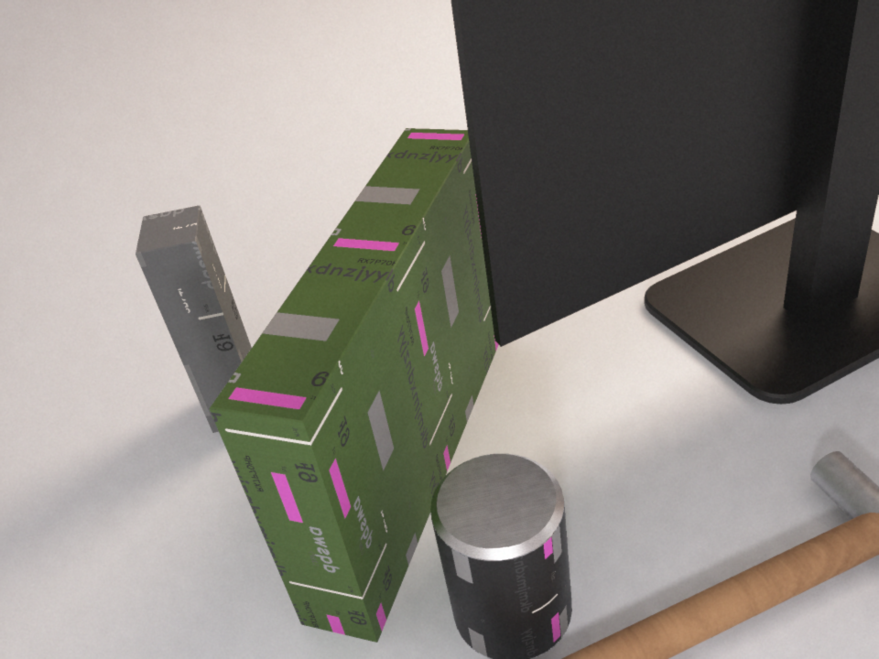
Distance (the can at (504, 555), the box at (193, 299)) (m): 0.31
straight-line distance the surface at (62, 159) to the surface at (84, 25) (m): 0.52
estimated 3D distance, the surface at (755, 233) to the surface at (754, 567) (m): 0.38
